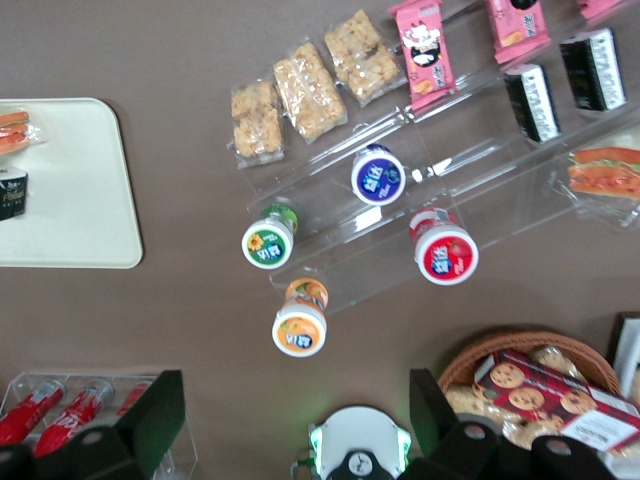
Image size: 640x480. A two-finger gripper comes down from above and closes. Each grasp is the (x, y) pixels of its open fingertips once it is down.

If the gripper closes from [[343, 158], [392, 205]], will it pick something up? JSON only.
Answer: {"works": true}

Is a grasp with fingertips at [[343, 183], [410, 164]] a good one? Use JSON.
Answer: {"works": true}

